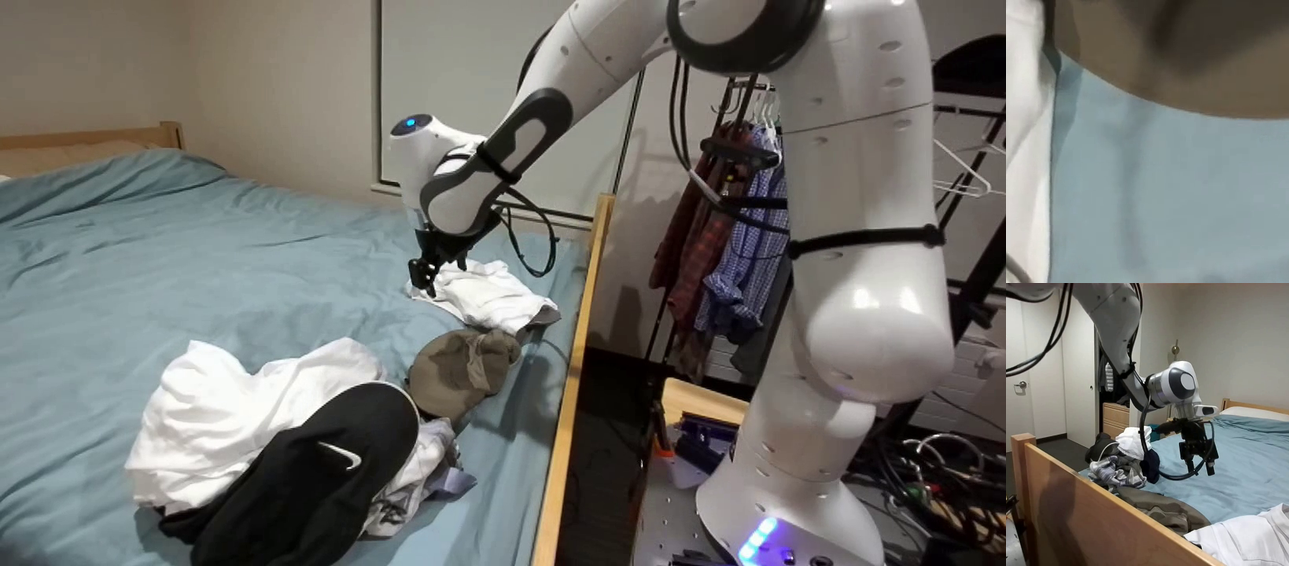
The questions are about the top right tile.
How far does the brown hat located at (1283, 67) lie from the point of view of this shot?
11.6 inches from the camera.
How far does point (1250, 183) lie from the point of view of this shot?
12.7 inches from the camera.
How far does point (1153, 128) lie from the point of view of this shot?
12.8 inches from the camera.
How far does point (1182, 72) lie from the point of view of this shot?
12.1 inches from the camera.
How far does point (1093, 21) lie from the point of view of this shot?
12.2 inches from the camera.
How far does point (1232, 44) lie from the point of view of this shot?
11.7 inches from the camera.
